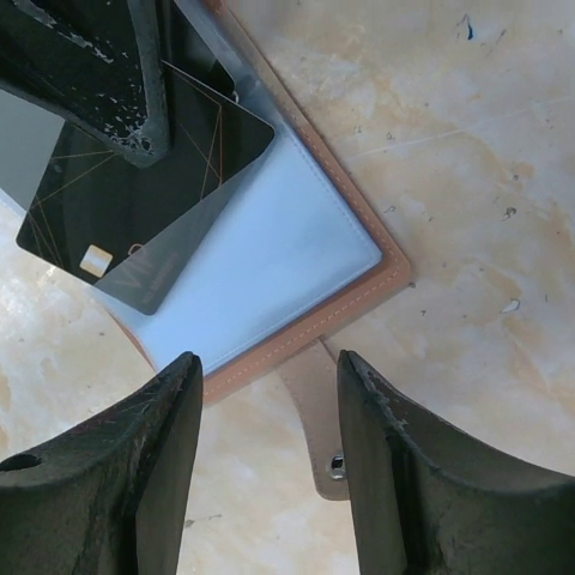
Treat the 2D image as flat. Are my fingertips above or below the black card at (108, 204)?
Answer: Below.
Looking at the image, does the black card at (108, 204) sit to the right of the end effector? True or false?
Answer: false
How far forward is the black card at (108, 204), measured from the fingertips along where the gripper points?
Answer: About 5.0 cm.
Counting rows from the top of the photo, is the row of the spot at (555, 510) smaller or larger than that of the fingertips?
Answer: Larger.
